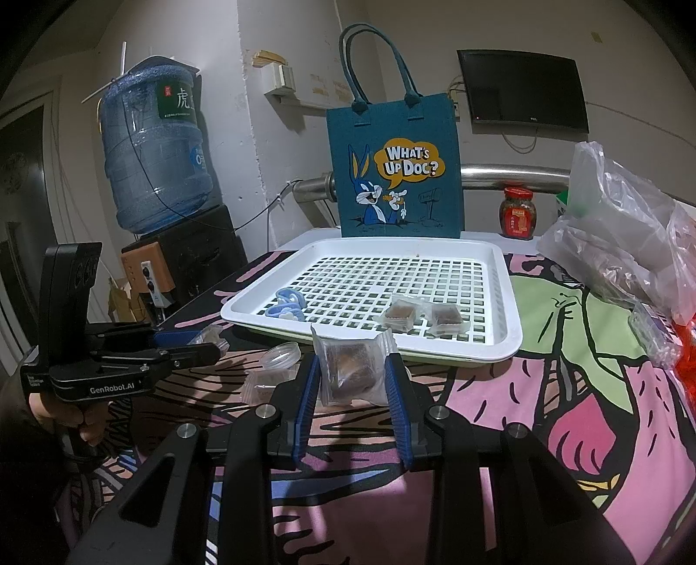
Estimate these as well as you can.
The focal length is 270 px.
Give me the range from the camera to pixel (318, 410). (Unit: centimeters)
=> ~20cm.
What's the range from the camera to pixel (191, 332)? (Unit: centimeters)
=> ~21cm.
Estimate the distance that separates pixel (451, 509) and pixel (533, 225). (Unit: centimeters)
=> ~56cm.
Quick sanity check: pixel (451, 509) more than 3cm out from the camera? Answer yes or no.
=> Yes.
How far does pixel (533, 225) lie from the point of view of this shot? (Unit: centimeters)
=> ~44cm.
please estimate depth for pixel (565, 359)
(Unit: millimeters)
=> ~180mm.
